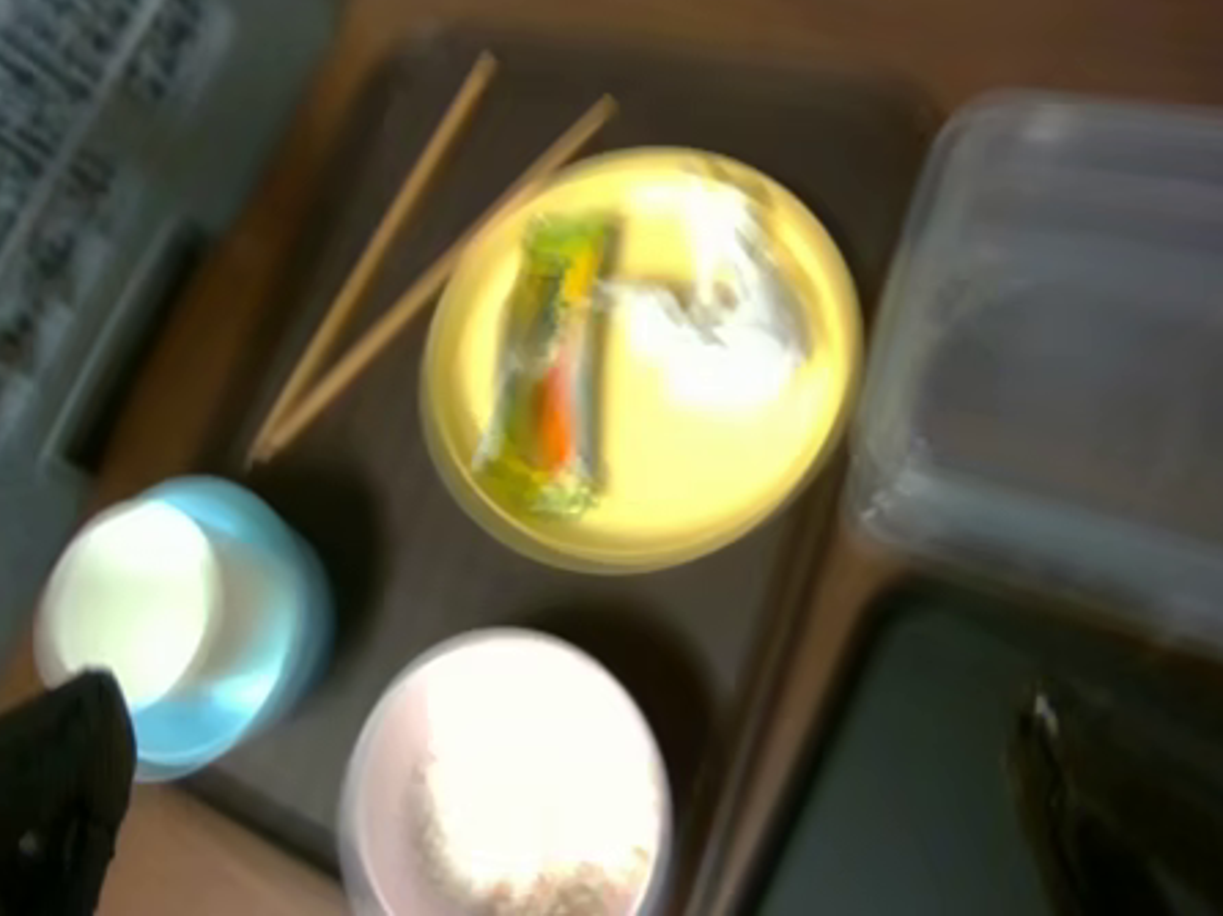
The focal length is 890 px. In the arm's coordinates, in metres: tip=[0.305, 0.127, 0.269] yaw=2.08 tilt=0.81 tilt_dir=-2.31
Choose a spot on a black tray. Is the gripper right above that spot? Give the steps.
Black tray: pixel (678, 626)
Spot straight below the gripper: (775, 730)
Gap right in the image ~ -0.036 m
Gap up in the image ~ 0.040 m
Image right, in the arm's axes = (cos(yaw), sin(yaw)) = (cos(2.08), sin(2.08)) = (-0.487, 0.873)
Image up, in the arm's axes = (-sin(yaw), cos(yaw)) = (-0.873, -0.487)
Move = gap right * image right + gap up * image up = -0.036 * (-0.487, 0.873) + 0.040 * (-0.873, -0.487) = (-0.017, -0.051) m
Target = tip + move = (0.305, 0.127) + (-0.017, -0.051) = (0.288, 0.076) m
Distance to move = sqrt((-0.017)**2 + (-0.051)**2) = 0.054 m
Lined up (within 0.02 m)? 0.054 >= 0.02, so no
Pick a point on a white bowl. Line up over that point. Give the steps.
White bowl: pixel (508, 706)
Spot straight below the gripper: (775, 730)
Gap right in the image ~ -0.105 m
Gap up in the image ~ 0.008 m
Image right, in the arm's axes = (cos(yaw), sin(yaw)) = (cos(2.08), sin(2.08)) = (-0.487, 0.873)
Image up, in the arm's axes = (-sin(yaw), cos(yaw)) = (-0.873, -0.487)
Move = gap right * image right + gap up * image up = -0.105 * (-0.487, 0.873) + 0.008 * (-0.873, -0.487) = (0.044, -0.096) m
Target = tip + move = (0.305, 0.127) + (0.044, -0.096) = (0.349, 0.031) m
Distance to move = sqrt(0.044**2 + (-0.096)**2) = 0.106 m
Lined up already (within 0.02 m)? 0.106 >= 0.02, so no
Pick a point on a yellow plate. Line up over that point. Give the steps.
Yellow plate: pixel (703, 467)
Spot straight below the gripper: (775, 730)
Gap right in the image ~ -0.023 m
Gap up in the image ~ 0.107 m
Image right, in the arm's axes = (cos(yaw), sin(yaw)) = (cos(2.08), sin(2.08)) = (-0.487, 0.873)
Image up, in the arm's axes = (-sin(yaw), cos(yaw)) = (-0.873, -0.487)
Move = gap right * image right + gap up * image up = -0.023 * (-0.487, 0.873) + 0.107 * (-0.873, -0.487) = (-0.082, -0.072) m
Target = tip + move = (0.305, 0.127) + (-0.082, -0.072) = (0.223, 0.055) m
Distance to move = sqrt((-0.082)**2 + (-0.072)**2) = 0.109 m
Lined up already (within 0.02 m)? 0.109 >= 0.02, so no
